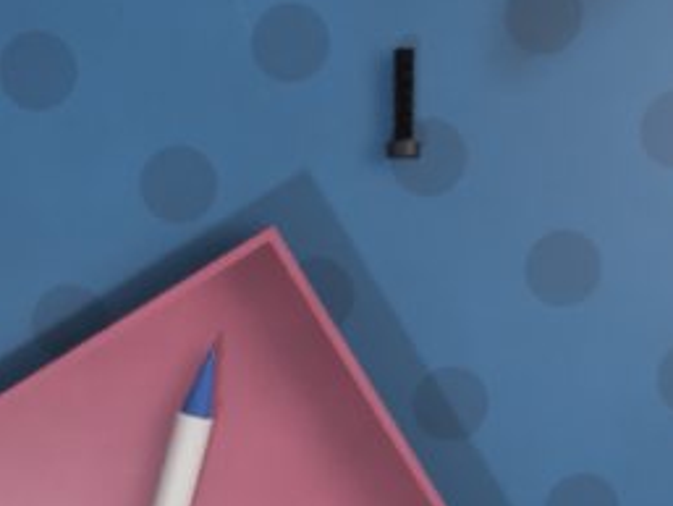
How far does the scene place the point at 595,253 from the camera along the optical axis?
28.8cm

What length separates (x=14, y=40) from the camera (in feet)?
0.888

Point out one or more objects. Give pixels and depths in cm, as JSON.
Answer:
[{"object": "bolt", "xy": [404, 108], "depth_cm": 27.5}]

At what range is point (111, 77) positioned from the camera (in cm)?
27.4

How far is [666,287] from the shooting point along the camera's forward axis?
29.0 centimetres

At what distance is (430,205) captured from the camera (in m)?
0.283

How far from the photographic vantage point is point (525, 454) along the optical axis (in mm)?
288

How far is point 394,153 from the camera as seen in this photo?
273 millimetres

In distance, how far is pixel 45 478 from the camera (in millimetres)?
272
